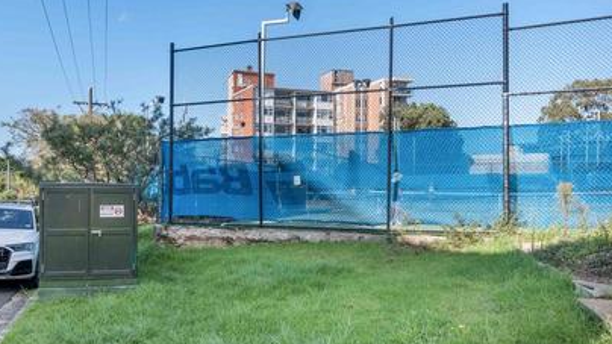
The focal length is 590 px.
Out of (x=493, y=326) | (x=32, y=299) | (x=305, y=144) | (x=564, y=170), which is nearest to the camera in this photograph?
(x=493, y=326)

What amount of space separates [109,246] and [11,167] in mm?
31463

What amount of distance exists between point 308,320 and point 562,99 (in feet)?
26.5

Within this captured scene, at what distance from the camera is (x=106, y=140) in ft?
89.6

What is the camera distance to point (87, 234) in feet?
28.9

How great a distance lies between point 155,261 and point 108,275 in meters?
2.30

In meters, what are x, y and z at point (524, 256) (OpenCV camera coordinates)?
(2.96, 1.16, 8.27)

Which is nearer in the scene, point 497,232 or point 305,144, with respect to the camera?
point 497,232

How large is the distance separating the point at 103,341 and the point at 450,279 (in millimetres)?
4257

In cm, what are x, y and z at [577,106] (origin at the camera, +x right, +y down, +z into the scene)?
(544, -130, 1245)

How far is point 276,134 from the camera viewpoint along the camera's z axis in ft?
41.8

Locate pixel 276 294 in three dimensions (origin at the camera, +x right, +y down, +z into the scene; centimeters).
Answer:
(-36, 148, 710)

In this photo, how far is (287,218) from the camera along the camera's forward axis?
12.4 meters

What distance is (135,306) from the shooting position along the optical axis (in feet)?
22.6

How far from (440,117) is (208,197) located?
207 inches

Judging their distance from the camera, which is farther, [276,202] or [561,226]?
[276,202]

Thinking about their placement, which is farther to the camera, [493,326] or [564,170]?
[564,170]

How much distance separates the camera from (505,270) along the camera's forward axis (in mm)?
7570

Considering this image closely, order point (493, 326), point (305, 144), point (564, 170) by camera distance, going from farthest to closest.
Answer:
point (305, 144), point (564, 170), point (493, 326)

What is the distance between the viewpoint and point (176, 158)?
13552 mm

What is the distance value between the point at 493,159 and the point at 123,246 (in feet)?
21.3

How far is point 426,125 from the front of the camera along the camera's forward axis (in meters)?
13.2

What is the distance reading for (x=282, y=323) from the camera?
17.6 ft
